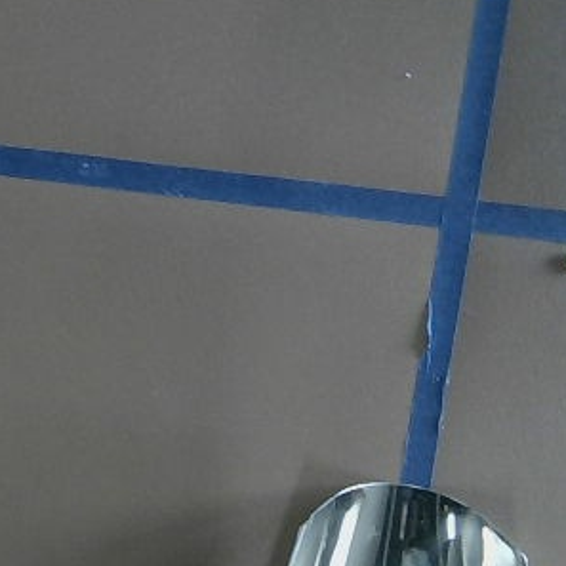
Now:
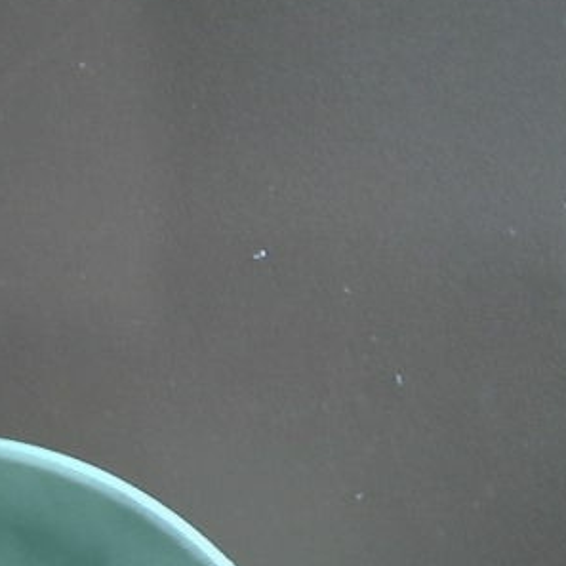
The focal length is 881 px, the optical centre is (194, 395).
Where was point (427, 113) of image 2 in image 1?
out of view
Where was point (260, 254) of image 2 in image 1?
out of view
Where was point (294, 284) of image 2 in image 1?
out of view
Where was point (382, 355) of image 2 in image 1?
out of view
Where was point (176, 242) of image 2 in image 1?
out of view
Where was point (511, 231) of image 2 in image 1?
out of view
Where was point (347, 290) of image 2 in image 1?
out of view
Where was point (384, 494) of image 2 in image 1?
out of view
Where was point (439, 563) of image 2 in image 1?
out of view
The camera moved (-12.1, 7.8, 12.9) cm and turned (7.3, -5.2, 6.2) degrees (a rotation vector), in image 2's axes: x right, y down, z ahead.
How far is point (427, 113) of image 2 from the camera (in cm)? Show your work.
Same point in image 1: out of view, so can't triangulate
Depth: about 18.5 cm
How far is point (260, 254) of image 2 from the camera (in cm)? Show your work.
Same point in image 1: out of view, so can't triangulate
Depth: about 19.1 cm
